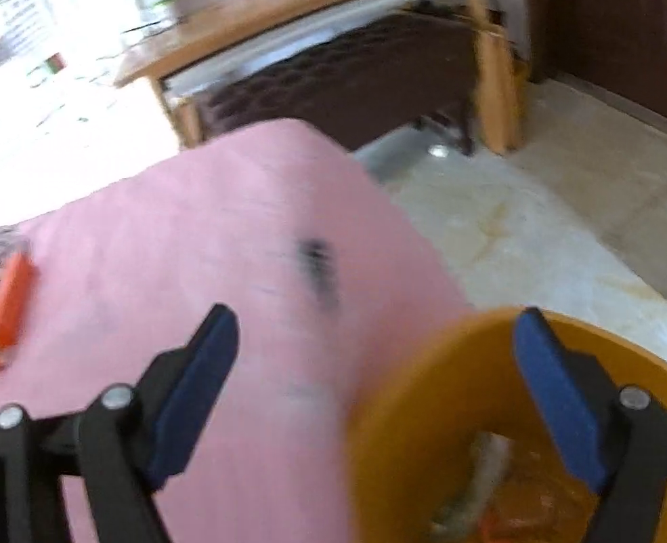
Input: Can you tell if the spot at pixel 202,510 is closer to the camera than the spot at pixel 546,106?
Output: yep
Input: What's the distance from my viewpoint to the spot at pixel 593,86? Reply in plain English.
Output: I'd say 138.9 cm.
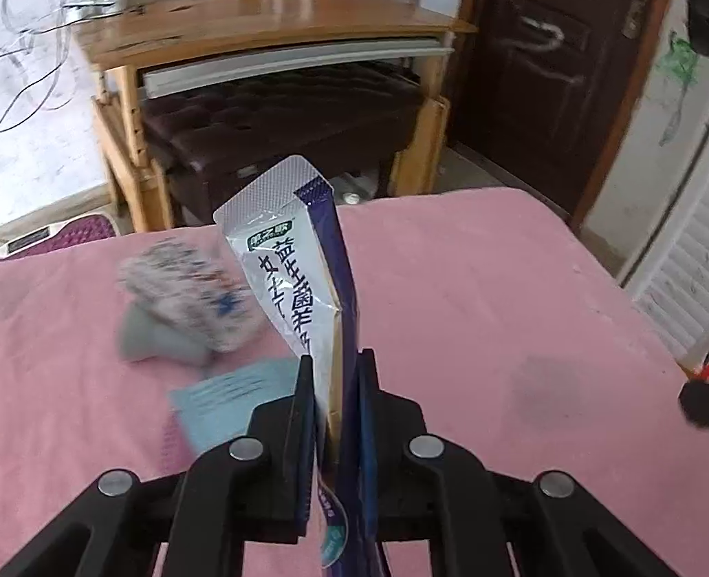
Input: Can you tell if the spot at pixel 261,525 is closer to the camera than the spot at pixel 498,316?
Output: yep
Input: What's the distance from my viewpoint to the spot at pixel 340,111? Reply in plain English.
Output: I'd say 110.0 cm.
